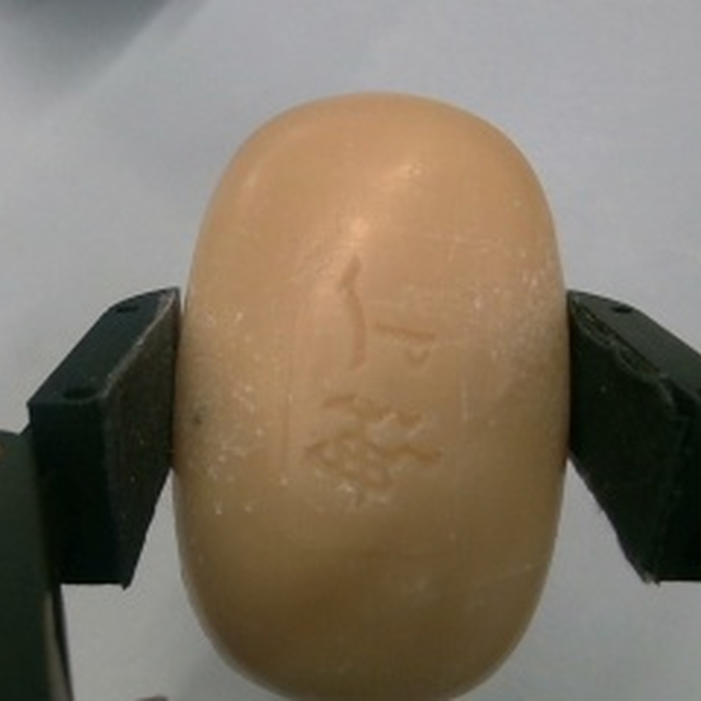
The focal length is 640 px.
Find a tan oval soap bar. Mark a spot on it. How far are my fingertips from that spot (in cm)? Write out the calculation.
Where the fingertips would meet: pixel (355, 323), depth ≈ 10.8 cm
Tan oval soap bar: pixel (372, 363), depth ≈ 8.2 cm
Forward = object depth - fingertip depth = 8.2 - 10.8 = -2.6 cm
Right of the fingertips ≈ 0.1 cm
Down from the fingertips ≈ 0.6 cm
Distance = √(forward² + right² + down²) = √((-2.6)² + 0.1² + 0.6²) = 2.7 cm
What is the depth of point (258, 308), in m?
0.087
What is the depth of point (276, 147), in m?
0.095
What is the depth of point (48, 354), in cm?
18.8
